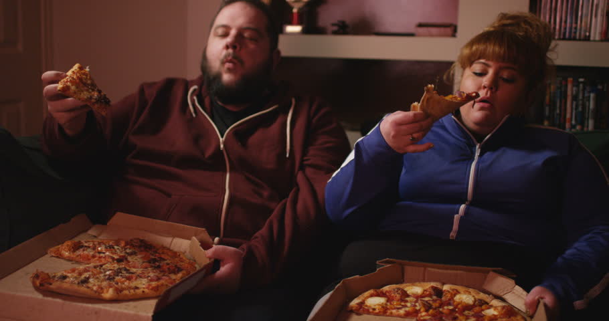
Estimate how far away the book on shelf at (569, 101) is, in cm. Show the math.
Opposite edges: (569, 77), (568, 130)
Real span ≈ 23.7 cm
Apparent span = √((569 − 568)² + (130 − 77)²) = 53 px
Focal length ≈ 550 px
Distance from the camera = focal length × real span ÷ apparent span = 550 × 23.7 ÷ 53 = 245.9 cm
